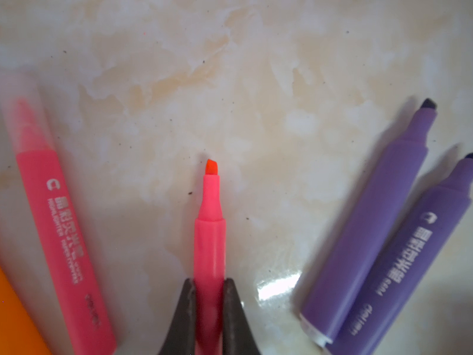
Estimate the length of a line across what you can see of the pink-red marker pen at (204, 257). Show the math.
Actual size ≈ 1.4 cm
Endpoints: (193, 257), (224, 257)
Size in the image = 224 - 193 = 31 px
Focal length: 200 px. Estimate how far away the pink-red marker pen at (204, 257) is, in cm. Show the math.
Depth = focal length × actual size / size in the image = 200 × 1.4 / 31 = 9.0 cm
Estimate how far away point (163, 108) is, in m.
0.103
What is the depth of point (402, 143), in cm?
9.6
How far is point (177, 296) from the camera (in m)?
0.100
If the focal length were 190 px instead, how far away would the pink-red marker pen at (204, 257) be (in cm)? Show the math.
Depth = focal length × actual size / size in the image = 190 × 1.4 / 31 = 8.6 cm
